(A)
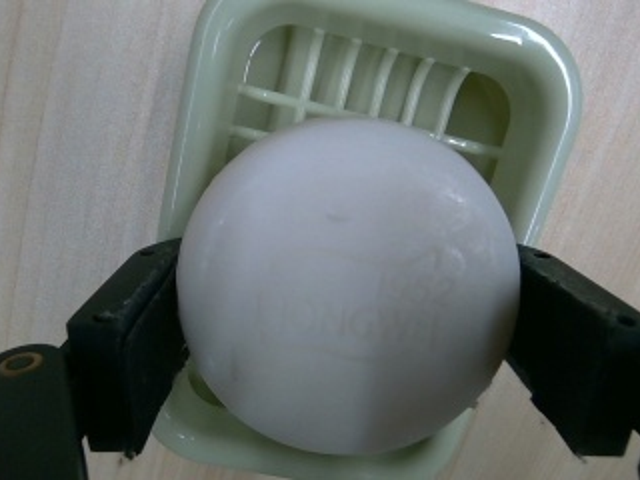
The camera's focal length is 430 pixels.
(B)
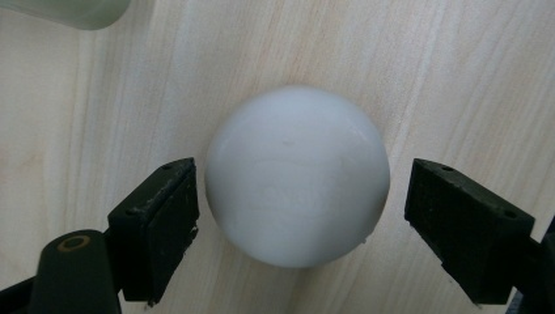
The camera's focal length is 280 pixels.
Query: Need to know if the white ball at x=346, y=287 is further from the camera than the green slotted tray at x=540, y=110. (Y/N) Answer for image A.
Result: N.
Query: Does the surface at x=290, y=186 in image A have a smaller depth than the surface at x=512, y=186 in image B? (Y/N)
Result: Y.
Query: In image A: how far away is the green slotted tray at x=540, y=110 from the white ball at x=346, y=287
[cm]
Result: 6.2
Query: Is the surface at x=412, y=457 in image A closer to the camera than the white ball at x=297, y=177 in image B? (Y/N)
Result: N.
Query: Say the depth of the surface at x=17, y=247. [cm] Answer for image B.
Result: 13.7
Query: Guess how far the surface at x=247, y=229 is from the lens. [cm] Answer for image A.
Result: 7.1
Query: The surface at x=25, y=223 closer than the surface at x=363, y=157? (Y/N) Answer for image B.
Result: N.
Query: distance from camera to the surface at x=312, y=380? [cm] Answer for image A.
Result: 7.5
